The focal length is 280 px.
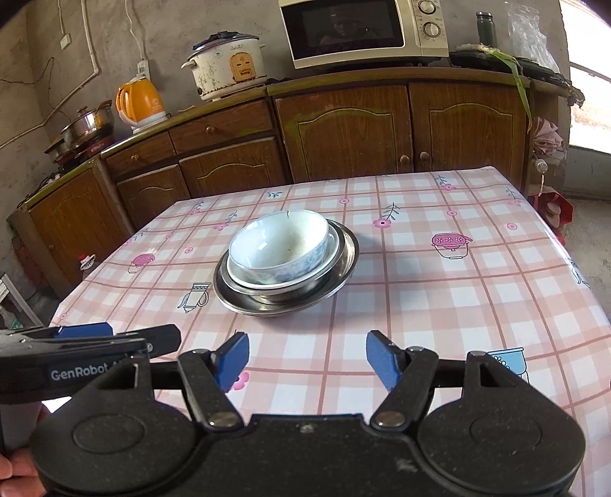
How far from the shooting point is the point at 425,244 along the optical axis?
433 mm

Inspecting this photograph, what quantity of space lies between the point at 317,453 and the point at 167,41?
1.715 m

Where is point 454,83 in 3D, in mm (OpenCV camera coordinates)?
(441, -553, 633)

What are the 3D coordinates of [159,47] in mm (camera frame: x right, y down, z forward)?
(-791, -1176, 1019)

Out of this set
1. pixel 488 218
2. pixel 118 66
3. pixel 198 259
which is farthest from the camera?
pixel 118 66

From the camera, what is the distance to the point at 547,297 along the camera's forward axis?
0.286 meters

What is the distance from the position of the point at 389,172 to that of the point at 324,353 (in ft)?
2.415

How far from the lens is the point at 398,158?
83.5 centimetres

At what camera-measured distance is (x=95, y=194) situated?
3.156 ft

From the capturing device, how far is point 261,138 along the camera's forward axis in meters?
0.883

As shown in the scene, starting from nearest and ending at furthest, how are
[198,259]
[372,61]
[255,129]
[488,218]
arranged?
[488,218] < [198,259] < [372,61] < [255,129]

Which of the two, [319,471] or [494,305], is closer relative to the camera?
[319,471]

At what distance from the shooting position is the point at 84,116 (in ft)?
3.328

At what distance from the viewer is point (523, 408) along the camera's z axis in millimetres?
48

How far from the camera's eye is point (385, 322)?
0.333 m

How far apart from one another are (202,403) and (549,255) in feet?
1.661

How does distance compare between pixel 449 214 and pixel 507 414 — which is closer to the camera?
pixel 507 414

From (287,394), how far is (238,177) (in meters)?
0.874

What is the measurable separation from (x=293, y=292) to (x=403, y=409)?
28.5 centimetres

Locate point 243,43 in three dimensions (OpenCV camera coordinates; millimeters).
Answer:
(-238, -842, 803)

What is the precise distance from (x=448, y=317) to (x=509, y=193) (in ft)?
1.330

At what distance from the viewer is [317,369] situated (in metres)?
0.301

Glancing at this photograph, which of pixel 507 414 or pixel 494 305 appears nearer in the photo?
pixel 507 414
